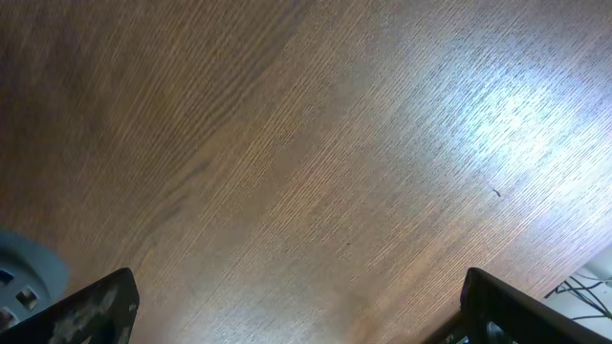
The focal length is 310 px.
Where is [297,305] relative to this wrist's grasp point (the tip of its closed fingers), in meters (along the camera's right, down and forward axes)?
(-0.005, 0.105, 0.228)

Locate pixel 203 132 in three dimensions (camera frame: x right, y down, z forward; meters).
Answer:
(-0.080, -0.031, 0.249)

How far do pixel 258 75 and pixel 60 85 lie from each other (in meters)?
0.148

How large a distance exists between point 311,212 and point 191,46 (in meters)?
0.166

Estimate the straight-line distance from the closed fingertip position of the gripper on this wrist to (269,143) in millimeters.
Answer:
172

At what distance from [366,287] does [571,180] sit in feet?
0.709

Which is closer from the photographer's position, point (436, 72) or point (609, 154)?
point (436, 72)

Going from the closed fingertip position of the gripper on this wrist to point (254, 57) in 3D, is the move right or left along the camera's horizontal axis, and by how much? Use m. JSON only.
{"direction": "left", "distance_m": 0.036}

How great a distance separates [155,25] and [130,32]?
19mm

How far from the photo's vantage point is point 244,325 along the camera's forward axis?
0.330 m

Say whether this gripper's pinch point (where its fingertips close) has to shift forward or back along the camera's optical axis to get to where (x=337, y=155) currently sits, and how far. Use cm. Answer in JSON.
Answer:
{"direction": "forward", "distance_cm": 16.7}

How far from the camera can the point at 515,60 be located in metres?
0.240

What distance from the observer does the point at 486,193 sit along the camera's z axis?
284 mm

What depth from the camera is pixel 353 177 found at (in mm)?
270

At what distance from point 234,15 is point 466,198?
24.9cm

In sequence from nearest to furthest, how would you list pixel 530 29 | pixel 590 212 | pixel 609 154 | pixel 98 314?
pixel 98 314, pixel 530 29, pixel 609 154, pixel 590 212

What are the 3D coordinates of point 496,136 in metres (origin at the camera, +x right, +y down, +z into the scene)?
(0.165, -0.030, 0.263)

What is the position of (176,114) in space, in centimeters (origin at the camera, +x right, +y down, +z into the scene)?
(-9.9, -4.4, 24.2)

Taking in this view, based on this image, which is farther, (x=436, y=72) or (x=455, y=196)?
(x=455, y=196)

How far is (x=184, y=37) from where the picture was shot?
22.2cm

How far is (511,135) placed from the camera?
0.263 metres

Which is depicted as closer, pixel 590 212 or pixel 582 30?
pixel 582 30

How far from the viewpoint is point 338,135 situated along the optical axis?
0.255 m

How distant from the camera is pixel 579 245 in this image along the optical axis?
1.028 ft

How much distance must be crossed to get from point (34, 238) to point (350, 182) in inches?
11.31

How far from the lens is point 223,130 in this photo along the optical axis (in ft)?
0.817

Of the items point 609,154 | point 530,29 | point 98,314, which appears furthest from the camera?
point 609,154
